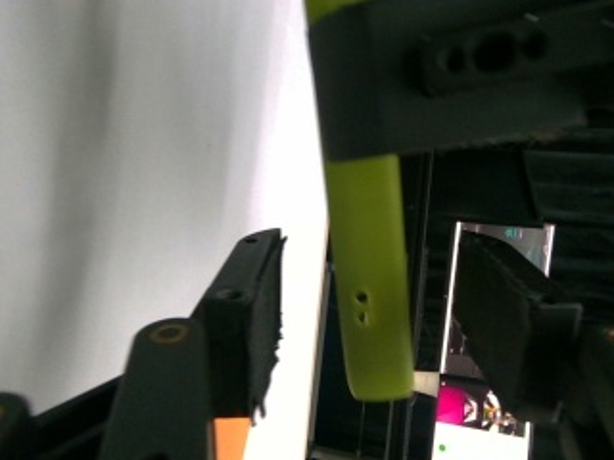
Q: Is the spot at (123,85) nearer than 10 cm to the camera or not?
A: no
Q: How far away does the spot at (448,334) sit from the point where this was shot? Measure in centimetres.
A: 152.6 cm
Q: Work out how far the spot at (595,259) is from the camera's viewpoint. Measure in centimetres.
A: 250.5 cm
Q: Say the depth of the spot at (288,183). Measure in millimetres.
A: 346 mm
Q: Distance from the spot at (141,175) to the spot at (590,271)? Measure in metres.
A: 3.004 m
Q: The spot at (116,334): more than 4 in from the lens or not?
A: yes
